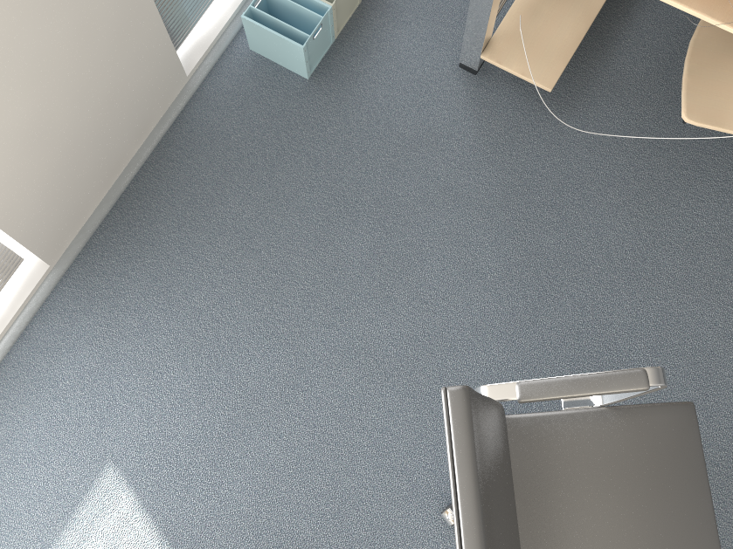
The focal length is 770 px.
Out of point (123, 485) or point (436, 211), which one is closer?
point (123, 485)

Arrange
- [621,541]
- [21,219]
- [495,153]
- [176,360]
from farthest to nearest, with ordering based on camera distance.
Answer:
1. [495,153]
2. [176,360]
3. [21,219]
4. [621,541]

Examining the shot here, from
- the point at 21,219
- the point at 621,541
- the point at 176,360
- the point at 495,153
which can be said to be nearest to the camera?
the point at 621,541

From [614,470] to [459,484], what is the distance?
66 centimetres

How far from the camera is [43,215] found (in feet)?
7.63

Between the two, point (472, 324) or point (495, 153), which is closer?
point (472, 324)

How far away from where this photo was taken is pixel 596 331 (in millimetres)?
2467

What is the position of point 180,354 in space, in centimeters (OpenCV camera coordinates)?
(-60, 26, 246)

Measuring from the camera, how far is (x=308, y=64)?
2.68 m

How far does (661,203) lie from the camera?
259cm

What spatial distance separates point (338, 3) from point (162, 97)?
2.22 feet

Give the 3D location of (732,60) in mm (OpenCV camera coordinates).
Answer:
(1127, -659, 2422)

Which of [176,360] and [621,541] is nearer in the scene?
[621,541]

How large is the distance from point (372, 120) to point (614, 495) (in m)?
1.48

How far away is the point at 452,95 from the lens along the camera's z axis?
272 centimetres

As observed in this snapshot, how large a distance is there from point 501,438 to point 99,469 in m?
1.37

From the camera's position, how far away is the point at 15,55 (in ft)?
6.19

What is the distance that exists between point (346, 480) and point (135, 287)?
928 mm

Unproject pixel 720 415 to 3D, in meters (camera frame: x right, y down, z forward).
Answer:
(1.08, 0.43, 2.38)

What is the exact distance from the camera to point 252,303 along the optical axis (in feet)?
8.23

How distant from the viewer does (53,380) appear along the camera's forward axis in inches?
96.2

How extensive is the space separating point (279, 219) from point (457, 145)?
659mm

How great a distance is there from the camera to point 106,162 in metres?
2.50
